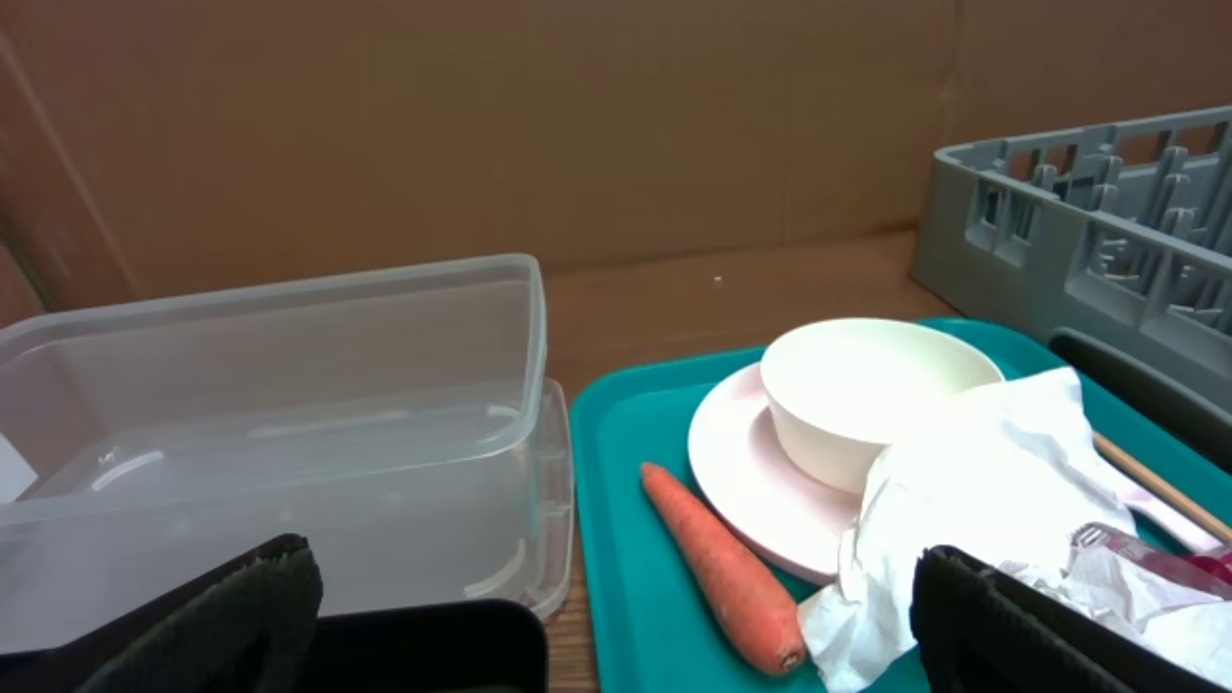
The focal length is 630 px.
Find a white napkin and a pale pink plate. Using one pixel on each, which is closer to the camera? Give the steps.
White napkin: pixel (986, 487), depth ≈ 24.5 cm
Pale pink plate: pixel (784, 511), depth ≈ 30.8 cm
Comparison: 24.5 < 30.8
Closer to the camera: white napkin
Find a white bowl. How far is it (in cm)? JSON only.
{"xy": [857, 372], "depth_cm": 33.3}
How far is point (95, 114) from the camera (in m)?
0.517
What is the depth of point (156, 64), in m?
0.502
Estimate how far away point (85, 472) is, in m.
0.389
